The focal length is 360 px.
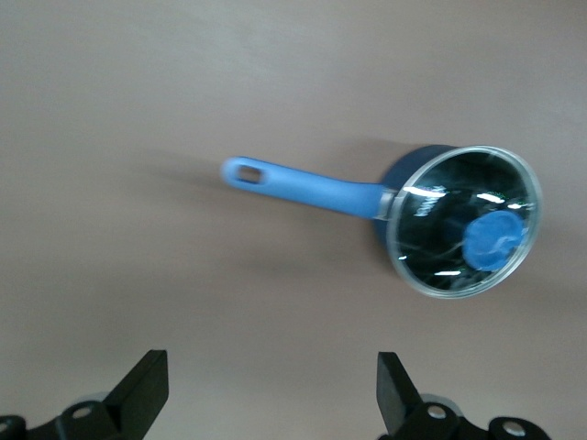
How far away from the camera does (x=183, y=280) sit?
450mm

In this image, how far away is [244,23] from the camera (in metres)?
0.374

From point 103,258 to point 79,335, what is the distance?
11.5cm

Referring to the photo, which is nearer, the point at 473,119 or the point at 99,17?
the point at 99,17

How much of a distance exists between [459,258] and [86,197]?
1.390 ft

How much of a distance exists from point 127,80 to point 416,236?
35.0 centimetres

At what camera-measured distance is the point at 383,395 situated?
14.0cm

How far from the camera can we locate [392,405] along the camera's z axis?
0.126 metres

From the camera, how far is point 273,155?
41.8cm

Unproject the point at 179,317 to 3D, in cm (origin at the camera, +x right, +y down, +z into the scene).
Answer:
(-15.3, 12.3, 46.4)

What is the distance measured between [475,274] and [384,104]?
0.220 metres

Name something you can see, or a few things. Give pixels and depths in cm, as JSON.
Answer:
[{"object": "pot", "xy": [459, 221], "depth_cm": 35.7}]

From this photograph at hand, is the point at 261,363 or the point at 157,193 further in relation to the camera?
the point at 261,363

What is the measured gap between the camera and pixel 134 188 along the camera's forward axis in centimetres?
41.0

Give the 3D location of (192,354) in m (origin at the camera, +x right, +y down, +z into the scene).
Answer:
(-0.142, 0.177, 0.482)

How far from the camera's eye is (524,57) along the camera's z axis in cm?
41.9

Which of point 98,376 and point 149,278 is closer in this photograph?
point 149,278

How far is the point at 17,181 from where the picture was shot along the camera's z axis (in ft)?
1.287
